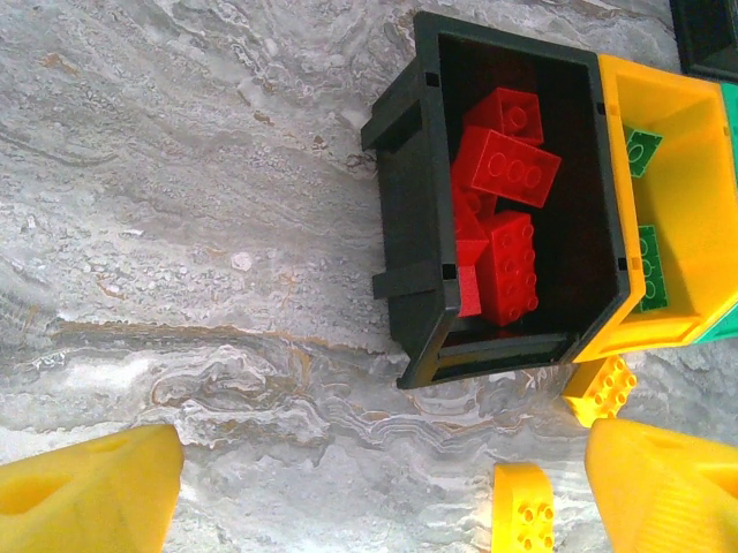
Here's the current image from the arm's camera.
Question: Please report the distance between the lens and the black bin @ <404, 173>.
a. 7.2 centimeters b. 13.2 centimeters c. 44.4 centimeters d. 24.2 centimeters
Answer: d. 24.2 centimeters

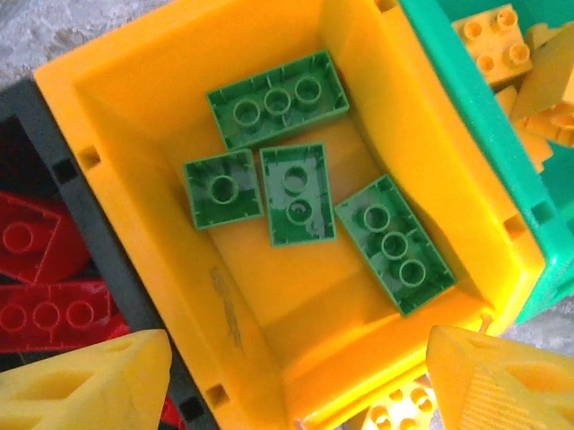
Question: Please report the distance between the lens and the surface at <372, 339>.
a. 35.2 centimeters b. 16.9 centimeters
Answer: b. 16.9 centimeters

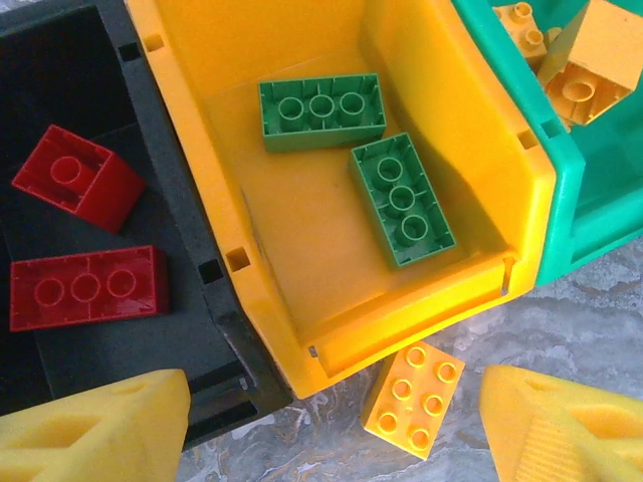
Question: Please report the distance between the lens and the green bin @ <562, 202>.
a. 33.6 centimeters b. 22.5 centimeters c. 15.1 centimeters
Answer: c. 15.1 centimeters

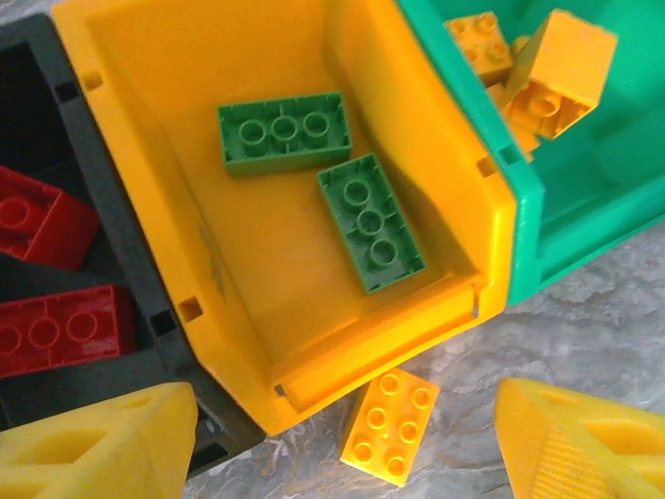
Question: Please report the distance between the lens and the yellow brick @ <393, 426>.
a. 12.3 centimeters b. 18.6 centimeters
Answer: b. 18.6 centimeters

